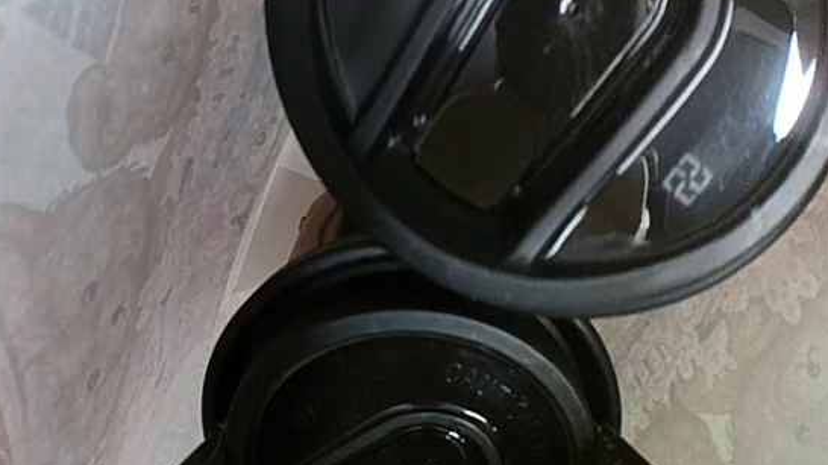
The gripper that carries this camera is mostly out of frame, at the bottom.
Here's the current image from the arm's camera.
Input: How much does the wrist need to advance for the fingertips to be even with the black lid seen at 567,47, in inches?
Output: Around 0.5 in forward.
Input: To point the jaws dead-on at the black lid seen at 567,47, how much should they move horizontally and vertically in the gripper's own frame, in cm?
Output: It's 2.3 cm to the right and 7.6 cm up in the gripper's frame.
